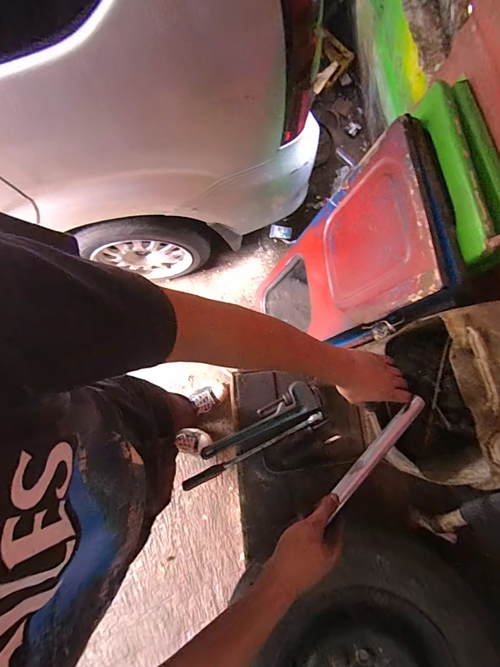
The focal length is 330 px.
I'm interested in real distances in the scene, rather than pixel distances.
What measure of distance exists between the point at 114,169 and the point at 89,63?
0.30 m

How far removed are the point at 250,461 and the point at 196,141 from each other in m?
0.84

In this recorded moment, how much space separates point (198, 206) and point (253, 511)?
35.78 inches

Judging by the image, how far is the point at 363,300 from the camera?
727 mm

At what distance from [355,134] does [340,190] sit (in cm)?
118.5

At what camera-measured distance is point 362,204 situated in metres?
0.71

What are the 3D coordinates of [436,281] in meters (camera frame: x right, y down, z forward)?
(0.309, -0.088, 0.520)

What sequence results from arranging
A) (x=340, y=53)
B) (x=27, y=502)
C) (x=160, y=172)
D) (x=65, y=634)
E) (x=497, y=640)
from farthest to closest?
(x=340, y=53) → (x=160, y=172) → (x=497, y=640) → (x=65, y=634) → (x=27, y=502)

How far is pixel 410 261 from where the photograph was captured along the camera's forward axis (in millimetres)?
578

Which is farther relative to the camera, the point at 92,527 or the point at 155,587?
the point at 155,587

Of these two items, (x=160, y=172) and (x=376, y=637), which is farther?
(x=160, y=172)

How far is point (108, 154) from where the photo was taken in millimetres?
885

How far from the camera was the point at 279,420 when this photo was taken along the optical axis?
2.556 ft

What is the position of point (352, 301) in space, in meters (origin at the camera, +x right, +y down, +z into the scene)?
(0.247, -0.080, 0.767)

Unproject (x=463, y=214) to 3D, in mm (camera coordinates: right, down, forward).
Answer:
(363, -203, 524)

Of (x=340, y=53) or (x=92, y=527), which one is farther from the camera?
(x=340, y=53)

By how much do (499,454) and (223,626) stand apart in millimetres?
450

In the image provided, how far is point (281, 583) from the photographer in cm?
41.8

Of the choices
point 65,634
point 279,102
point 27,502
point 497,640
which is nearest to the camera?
point 27,502

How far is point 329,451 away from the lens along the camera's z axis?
0.77m

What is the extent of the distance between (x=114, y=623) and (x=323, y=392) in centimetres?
123.2

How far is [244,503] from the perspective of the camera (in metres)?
0.77

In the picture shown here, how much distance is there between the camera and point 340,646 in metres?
0.65
